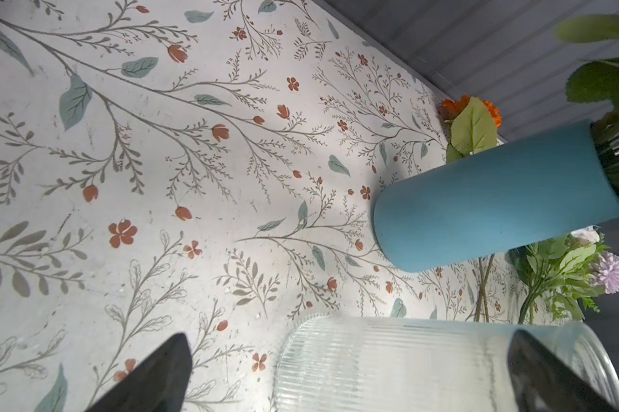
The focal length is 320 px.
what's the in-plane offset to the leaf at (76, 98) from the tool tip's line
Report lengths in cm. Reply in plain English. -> 18.5 centimetres to the left and 2.9 centimetres up.
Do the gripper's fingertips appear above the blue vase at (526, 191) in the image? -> No.
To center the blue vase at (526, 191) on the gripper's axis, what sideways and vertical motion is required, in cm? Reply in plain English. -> Move the gripper 14.0 centimetres to the right and 3.8 centimetres down.
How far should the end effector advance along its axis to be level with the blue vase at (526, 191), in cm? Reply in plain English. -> Approximately 14.9 centimetres.
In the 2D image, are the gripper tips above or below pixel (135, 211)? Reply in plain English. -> The gripper tips appear below pixel (135, 211) in the 2D image.
